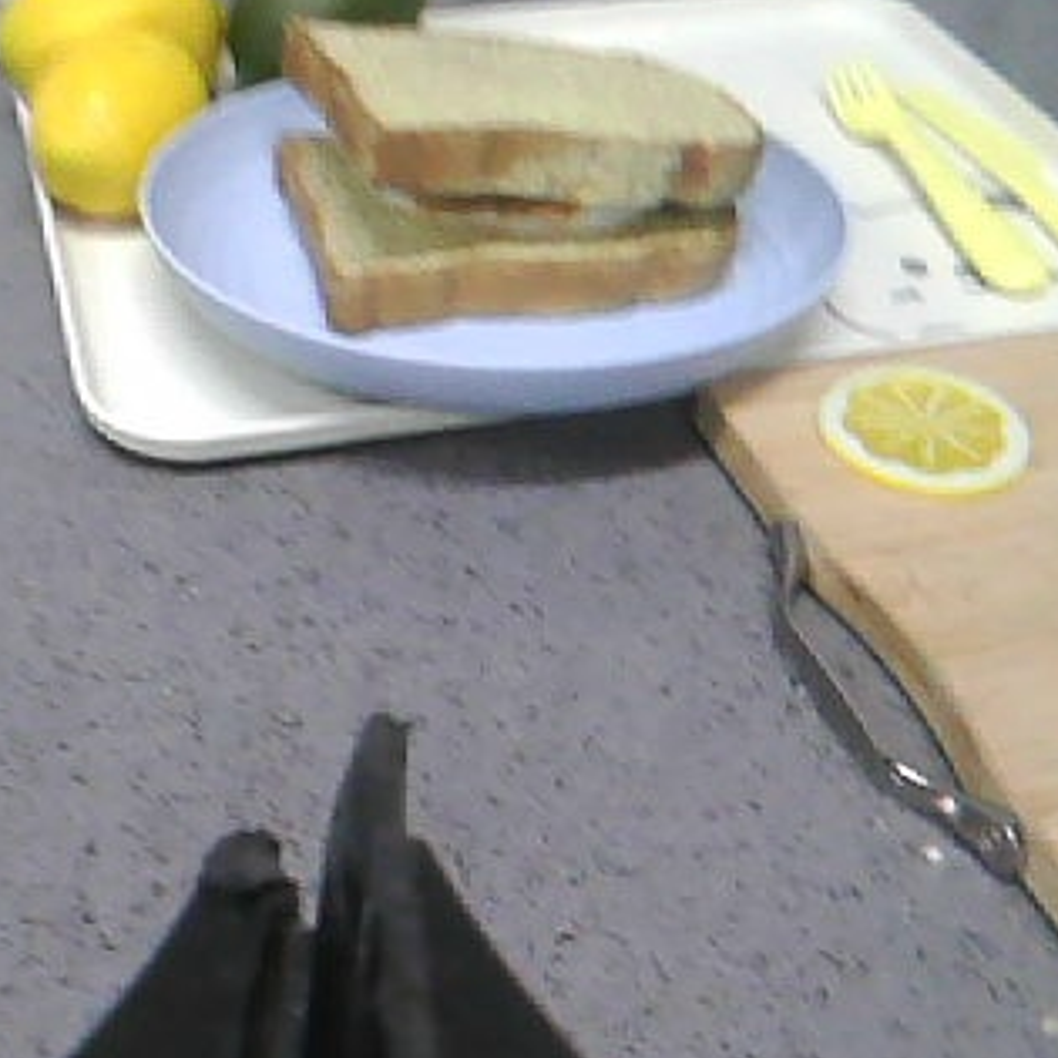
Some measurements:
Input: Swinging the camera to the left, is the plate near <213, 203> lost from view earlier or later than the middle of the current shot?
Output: Later.
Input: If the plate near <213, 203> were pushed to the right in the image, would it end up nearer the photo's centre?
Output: Yes.
